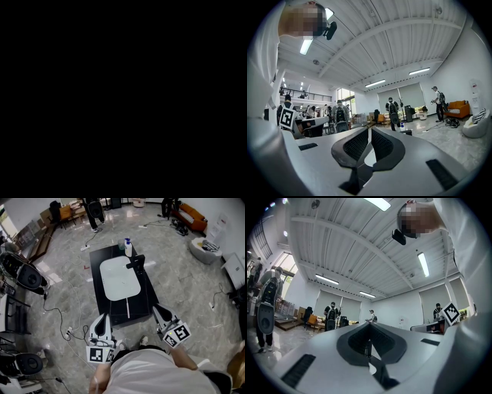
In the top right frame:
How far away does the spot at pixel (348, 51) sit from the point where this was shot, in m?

1.396 m

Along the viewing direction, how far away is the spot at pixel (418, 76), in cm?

338.0 cm

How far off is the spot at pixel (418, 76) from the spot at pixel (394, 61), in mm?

2858 mm

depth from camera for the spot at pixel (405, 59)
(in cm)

189.6 cm

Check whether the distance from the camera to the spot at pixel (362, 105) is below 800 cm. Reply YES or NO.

YES

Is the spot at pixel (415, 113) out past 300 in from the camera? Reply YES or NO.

NO

